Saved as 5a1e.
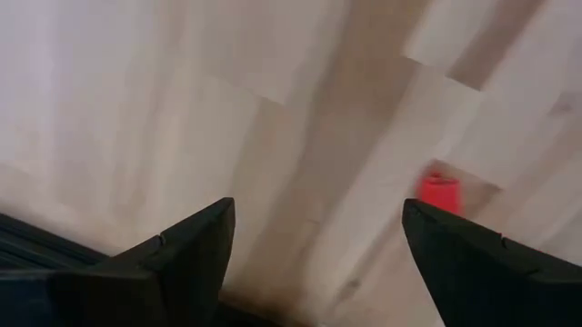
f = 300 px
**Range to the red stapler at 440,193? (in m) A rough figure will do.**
The z-distance from the camera to the red stapler at 440,193 is 0.17 m.

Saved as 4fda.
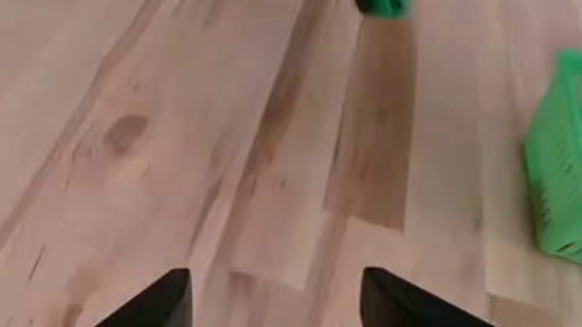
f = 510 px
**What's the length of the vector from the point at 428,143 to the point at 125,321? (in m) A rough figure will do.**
The estimated distance from the point at 125,321 to the point at 428,143 is 0.26 m.

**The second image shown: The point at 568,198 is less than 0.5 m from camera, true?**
Yes.

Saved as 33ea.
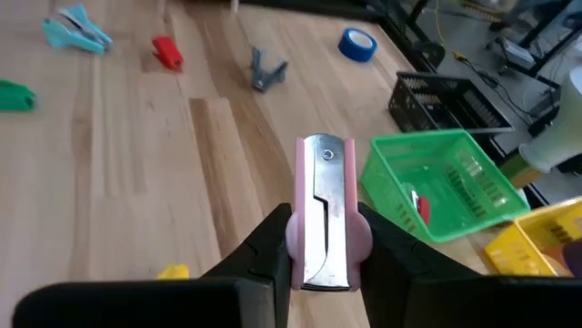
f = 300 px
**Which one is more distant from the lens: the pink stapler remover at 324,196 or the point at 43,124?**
Of the pair the pink stapler remover at 324,196 and the point at 43,124, the one farther out is the point at 43,124.

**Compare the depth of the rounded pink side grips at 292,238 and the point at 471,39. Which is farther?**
Of the rounded pink side grips at 292,238 and the point at 471,39, the camera is farther from the point at 471,39.

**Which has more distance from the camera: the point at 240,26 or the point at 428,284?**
Measured from the camera, the farther of the point at 428,284 and the point at 240,26 is the point at 240,26.

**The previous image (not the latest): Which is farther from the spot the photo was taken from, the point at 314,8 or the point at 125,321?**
Between the point at 314,8 and the point at 125,321, the object deeper in the scene is the point at 314,8.

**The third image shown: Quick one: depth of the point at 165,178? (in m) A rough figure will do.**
The distance between the lens and the point at 165,178 is 0.26 m.

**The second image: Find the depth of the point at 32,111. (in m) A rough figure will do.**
The camera sees the point at 32,111 at a depth of 0.25 m.

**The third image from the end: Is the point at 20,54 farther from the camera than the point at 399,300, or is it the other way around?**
Comparing how far the point at 20,54 and the point at 399,300 are from the camera, the farther is the point at 399,300.

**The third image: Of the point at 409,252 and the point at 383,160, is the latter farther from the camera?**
Yes.

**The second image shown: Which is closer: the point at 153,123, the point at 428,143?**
The nearer to the camera, of the point at 153,123 and the point at 428,143, is the point at 153,123.

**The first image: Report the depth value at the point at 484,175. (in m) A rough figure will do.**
The point at 484,175 lies at roughly 0.17 m from the camera.

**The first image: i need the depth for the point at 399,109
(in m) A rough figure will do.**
Relative to the camera, the point at 399,109 sits at a depth of 0.16 m.

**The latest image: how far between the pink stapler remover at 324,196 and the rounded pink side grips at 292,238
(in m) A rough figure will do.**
The real-world distance between the pink stapler remover at 324,196 and the rounded pink side grips at 292,238 is approximately 0.02 m.

